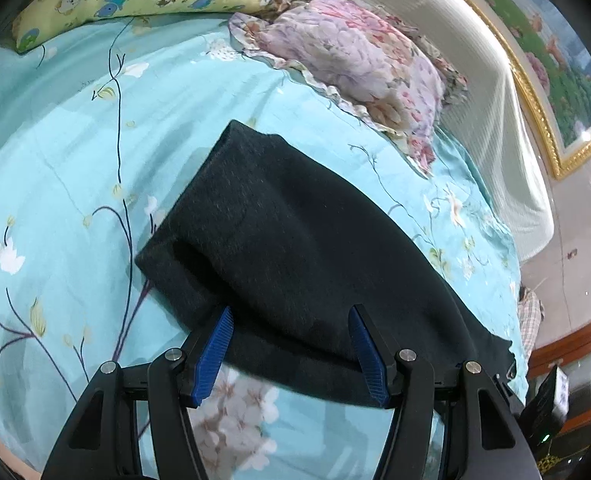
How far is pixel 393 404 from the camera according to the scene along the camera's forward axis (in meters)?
0.059

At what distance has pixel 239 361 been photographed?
4.60 inches

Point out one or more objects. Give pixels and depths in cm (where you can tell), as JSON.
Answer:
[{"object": "turquoise floral bed sheet", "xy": [64, 160]}, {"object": "pink floral pillow", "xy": [357, 64], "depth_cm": 30.8}, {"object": "yellow patterned pillow", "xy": [121, 5]}, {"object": "white ribbed headboard", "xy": [508, 140]}]

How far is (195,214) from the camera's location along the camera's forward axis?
0.114 meters

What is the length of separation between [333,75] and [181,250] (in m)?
0.368

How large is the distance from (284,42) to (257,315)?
38.8 cm

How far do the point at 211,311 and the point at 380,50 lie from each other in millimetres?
467

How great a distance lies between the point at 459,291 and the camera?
0.337m

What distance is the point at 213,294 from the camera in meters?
0.118

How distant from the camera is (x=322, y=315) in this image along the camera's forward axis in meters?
0.136

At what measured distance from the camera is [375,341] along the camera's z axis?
8.4 centimetres

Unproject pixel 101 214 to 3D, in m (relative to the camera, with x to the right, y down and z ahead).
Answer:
(-0.111, -0.015, 0.103)

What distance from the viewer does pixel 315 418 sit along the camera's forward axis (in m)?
0.124

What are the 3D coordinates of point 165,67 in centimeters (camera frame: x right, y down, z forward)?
(-12.8, -17.5, 16.5)

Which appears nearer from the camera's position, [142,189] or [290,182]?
[142,189]

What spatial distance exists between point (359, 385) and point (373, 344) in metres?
0.090

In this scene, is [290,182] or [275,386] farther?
[290,182]

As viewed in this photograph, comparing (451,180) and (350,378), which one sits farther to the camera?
(451,180)
